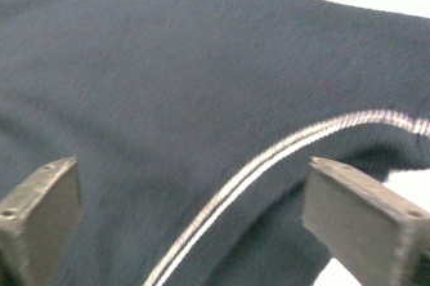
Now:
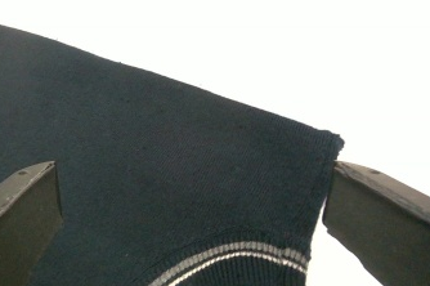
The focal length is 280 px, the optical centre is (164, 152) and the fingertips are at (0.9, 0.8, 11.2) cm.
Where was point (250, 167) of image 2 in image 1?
[369, 59]
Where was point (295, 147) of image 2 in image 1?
[423, 39]
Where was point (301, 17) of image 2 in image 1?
out of view
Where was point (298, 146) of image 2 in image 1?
[426, 38]
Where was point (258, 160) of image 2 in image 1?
[378, 53]
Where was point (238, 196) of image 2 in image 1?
[357, 83]
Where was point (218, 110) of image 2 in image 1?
[332, 12]
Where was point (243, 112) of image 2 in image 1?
[361, 13]
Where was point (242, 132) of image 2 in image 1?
[360, 29]
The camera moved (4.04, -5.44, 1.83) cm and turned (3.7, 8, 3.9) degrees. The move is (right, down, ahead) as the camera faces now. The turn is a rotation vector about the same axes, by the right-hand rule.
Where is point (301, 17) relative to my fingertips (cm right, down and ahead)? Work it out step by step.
Same point in image 1: out of view, so can't triangulate
Estimated depth ≈ 24.7 cm
Right of the camera = (x − centre x) × depth ÷ focal length = (301 − 164) × 24.7 ÷ 280 = 12.1 cm
Down from the camera = (y − centre y) × depth ÷ focal length = (17 − 152) × 24.7 ÷ 280 = -11.9 cm
From the fingertips = (right, down, depth) − fingertips = (12.1, -11.9, 24.7) − (0.9, 0.8, 11.2) = (11.2, -12.7, 13.5) cm
Between the fingers? no
